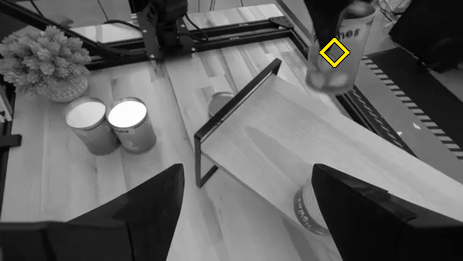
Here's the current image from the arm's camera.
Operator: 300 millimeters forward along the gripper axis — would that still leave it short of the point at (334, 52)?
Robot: No
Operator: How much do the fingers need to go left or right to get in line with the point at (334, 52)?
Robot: 117 millimeters to the right
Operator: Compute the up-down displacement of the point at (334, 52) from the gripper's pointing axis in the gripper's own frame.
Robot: 46 millimeters up
